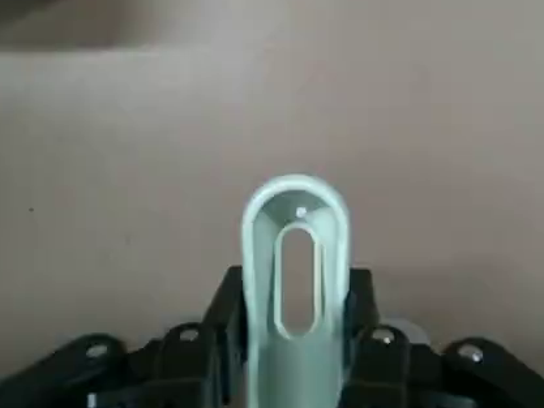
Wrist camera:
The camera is 28.9 cm above the tabletop.
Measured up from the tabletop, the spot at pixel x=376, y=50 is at 0.0 cm.
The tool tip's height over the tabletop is 12.8 cm.
